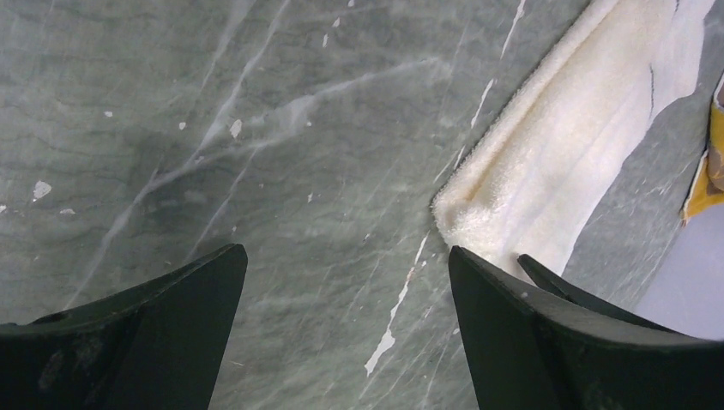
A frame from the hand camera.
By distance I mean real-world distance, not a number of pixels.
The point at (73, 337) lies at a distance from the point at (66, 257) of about 0.094 m.
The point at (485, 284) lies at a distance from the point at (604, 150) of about 0.252 m.
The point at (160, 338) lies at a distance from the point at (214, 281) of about 0.031 m.
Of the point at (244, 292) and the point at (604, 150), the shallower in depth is the point at (244, 292).
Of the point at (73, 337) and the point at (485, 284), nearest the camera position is the point at (73, 337).
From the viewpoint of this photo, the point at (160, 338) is 0.087 m away.
